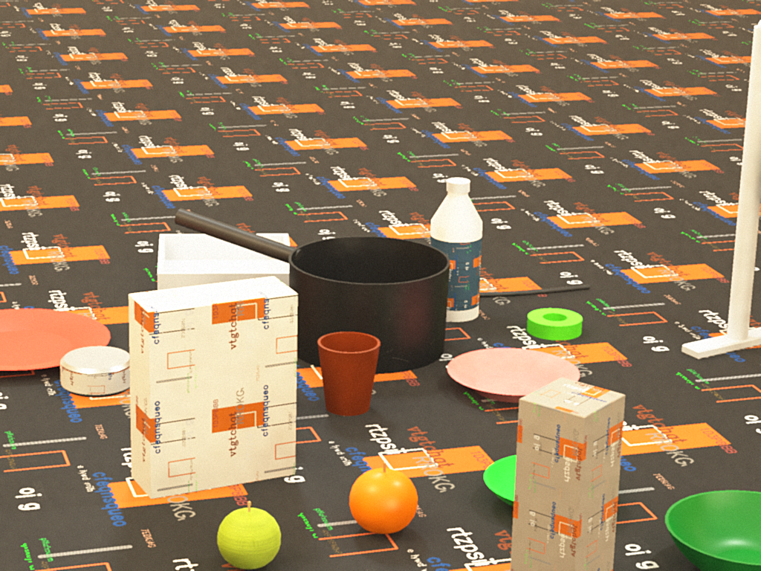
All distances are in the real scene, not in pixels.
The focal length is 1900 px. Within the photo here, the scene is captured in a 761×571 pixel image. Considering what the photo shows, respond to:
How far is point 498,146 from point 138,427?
156.3cm

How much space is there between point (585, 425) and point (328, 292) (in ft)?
2.168

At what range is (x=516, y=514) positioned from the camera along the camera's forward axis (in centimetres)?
174.1

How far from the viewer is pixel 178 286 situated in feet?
8.319

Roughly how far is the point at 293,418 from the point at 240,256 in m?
0.755

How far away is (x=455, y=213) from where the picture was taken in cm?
245.4

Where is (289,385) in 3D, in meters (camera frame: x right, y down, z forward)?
(-0.094, 0.104, 1.974)

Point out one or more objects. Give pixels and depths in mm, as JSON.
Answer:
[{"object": "bottle", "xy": [460, 249], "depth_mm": 2458}, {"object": "can", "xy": [96, 372], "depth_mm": 2191}]

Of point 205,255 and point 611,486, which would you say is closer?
point 611,486

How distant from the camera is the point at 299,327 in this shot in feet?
7.637

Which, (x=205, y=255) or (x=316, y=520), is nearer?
(x=316, y=520)

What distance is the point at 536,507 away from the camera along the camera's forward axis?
1.725 meters

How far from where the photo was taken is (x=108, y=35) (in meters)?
4.282

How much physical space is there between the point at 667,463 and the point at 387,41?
2.377m

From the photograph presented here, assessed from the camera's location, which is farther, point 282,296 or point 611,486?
point 282,296

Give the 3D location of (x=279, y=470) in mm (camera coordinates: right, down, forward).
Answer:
(-107, 194, 1999)

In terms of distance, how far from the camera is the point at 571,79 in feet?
12.977

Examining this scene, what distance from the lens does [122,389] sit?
221.3cm
